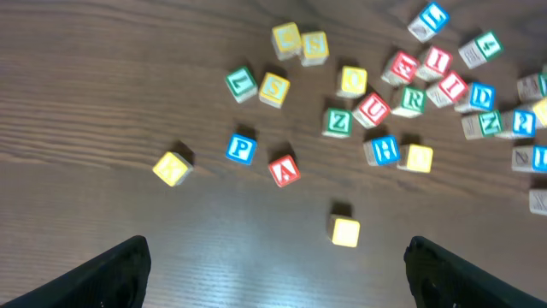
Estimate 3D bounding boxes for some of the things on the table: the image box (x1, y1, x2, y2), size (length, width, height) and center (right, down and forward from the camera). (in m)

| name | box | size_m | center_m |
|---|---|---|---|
| yellow letter block | [329, 215, 360, 247] | [0.035, 0.033, 0.031] | [0.087, 0.095, 0.350] |
| yellow letter block | [259, 73, 290, 109] | [0.034, 0.032, 0.031] | [0.000, -0.077, 0.354] |
| yellow letter block | [272, 22, 302, 61] | [0.035, 0.034, 0.031] | [0.015, -0.142, 0.357] |
| red letter block | [352, 93, 391, 128] | [0.034, 0.034, 0.030] | [0.123, -0.054, 0.358] |
| yellow letter block | [337, 66, 368, 98] | [0.034, 0.033, 0.031] | [0.099, -0.090, 0.358] |
| yellow letter block | [301, 32, 329, 67] | [0.034, 0.032, 0.030] | [0.051, -0.133, 0.358] |
| yellow letter block | [397, 145, 433, 173] | [0.033, 0.032, 0.031] | [0.181, 0.007, 0.357] |
| red letter block | [381, 51, 420, 86] | [0.035, 0.034, 0.030] | [0.163, -0.109, 0.361] |
| red letter block | [426, 72, 468, 108] | [0.033, 0.033, 0.031] | [0.226, -0.083, 0.363] |
| red letter block | [416, 46, 452, 81] | [0.035, 0.033, 0.031] | [0.207, -0.116, 0.363] |

